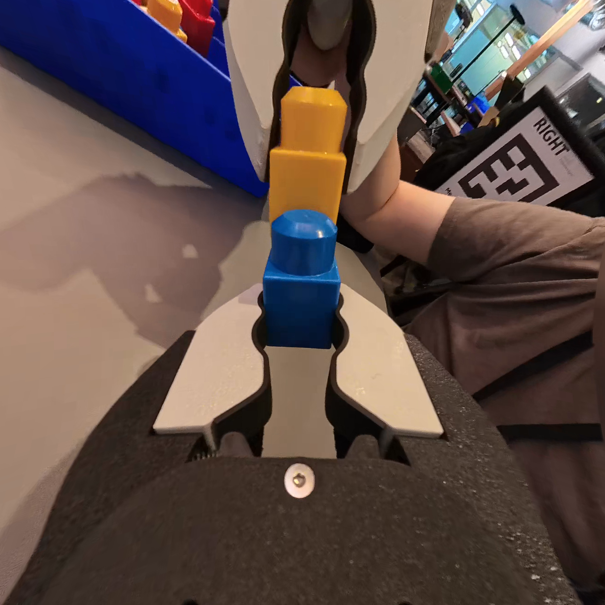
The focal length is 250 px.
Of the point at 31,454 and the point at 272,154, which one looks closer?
the point at 272,154

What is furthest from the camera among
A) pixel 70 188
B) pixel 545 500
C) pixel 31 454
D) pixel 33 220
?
pixel 545 500

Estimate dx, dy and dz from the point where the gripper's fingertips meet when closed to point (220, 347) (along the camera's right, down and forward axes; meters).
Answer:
(-0.027, 0.023, -0.058)

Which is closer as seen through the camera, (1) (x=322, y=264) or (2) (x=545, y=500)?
(1) (x=322, y=264)

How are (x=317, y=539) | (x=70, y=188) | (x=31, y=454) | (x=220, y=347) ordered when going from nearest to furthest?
1. (x=317, y=539)
2. (x=220, y=347)
3. (x=31, y=454)
4. (x=70, y=188)

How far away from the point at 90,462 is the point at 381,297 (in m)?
0.406

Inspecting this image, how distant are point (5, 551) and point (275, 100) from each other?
0.783ft

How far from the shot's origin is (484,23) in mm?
4726

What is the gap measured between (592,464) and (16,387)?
1.531 ft

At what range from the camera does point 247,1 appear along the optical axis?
3.69 inches

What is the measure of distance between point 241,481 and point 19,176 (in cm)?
27.5

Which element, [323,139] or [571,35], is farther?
[571,35]

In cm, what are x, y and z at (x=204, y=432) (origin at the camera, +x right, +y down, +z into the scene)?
(-2.4, 3.2, 6.2)

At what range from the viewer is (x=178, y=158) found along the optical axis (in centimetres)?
28.7

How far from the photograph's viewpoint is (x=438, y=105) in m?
4.699

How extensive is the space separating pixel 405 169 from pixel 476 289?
120.75 inches

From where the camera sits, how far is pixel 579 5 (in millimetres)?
3947

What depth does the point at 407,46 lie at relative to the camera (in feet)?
0.326

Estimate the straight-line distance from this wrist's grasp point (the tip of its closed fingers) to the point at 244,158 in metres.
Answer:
0.222

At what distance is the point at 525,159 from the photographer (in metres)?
0.592

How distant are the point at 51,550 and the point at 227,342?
0.182ft

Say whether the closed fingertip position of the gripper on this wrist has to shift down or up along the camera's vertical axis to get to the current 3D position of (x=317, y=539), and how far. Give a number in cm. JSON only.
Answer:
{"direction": "down", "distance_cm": 4.7}

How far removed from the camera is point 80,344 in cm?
16.9

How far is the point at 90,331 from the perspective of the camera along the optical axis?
175 mm

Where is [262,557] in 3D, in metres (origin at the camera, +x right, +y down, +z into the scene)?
(-0.006, 0.040, 0.040)

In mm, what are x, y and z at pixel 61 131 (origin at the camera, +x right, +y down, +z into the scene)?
(-211, -150, 222)

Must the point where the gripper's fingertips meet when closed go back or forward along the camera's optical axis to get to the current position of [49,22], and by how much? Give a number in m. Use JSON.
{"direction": "forward", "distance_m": 0.060}
